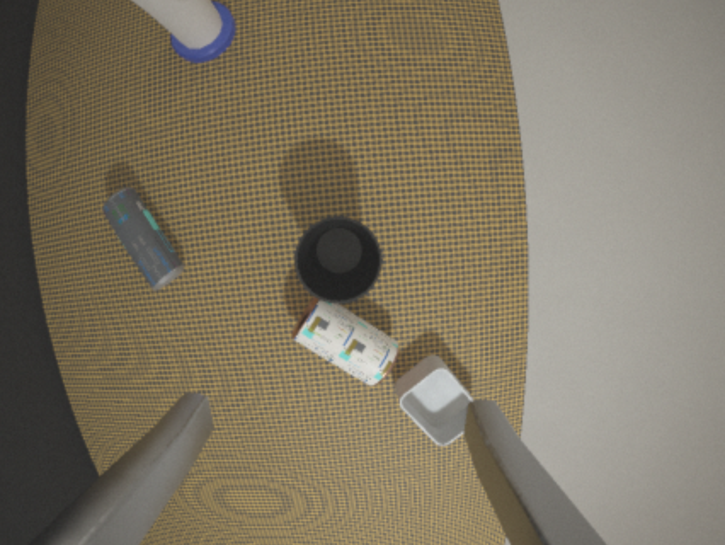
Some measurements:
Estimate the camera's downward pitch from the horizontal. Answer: 80°
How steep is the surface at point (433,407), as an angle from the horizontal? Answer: 0°
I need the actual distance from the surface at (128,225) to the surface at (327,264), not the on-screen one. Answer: 259 mm
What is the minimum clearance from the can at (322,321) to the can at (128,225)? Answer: 162 mm
